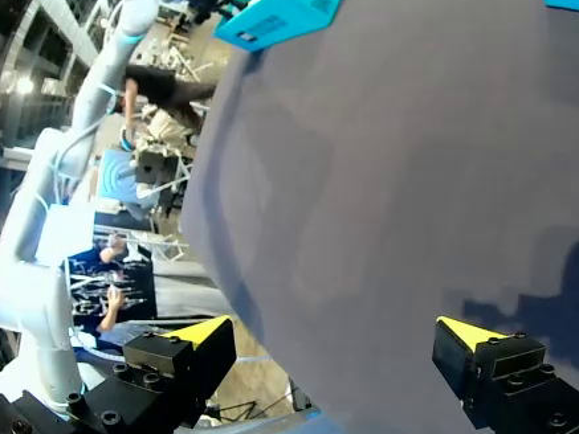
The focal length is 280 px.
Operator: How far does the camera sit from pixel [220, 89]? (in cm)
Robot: Roughly 90.4 cm.
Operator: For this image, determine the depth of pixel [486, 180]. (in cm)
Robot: Maybe 22.6 cm.
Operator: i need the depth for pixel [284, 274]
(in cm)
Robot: Roughly 46.9 cm.
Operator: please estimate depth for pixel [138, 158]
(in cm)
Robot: It's about 234.5 cm away.
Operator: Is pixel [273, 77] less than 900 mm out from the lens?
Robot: yes
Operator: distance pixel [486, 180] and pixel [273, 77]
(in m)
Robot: Estimated: 0.532 m.
